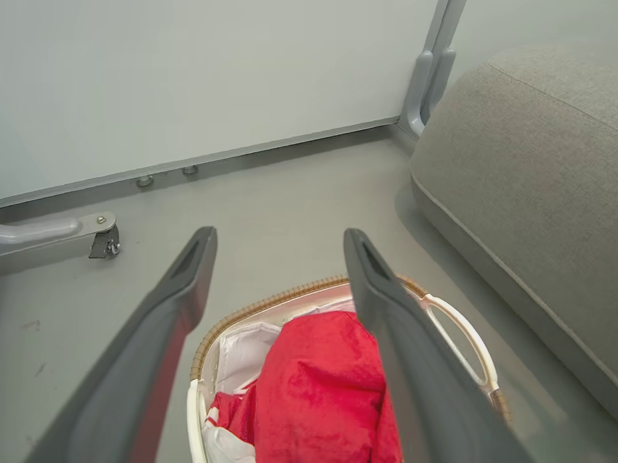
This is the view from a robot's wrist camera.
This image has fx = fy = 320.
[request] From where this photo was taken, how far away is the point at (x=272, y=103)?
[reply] 0.644 m
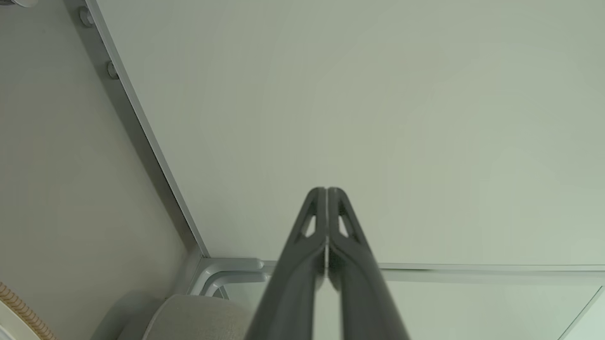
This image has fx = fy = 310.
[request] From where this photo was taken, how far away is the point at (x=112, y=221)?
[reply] 0.659 m
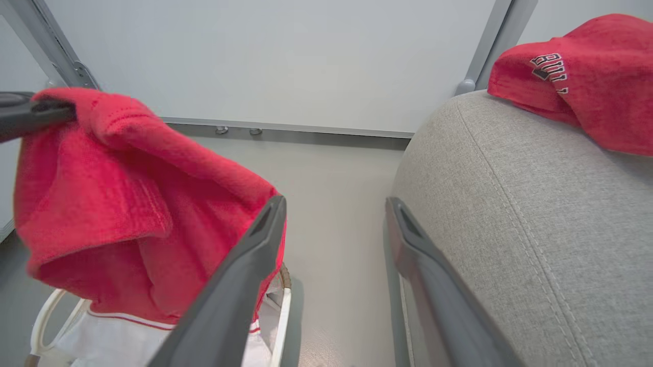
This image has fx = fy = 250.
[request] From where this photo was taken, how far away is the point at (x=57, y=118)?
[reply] 0.136 m
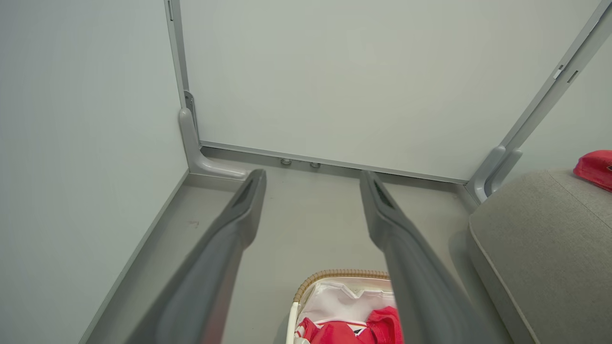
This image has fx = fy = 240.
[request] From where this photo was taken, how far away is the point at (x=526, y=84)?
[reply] 0.611 m
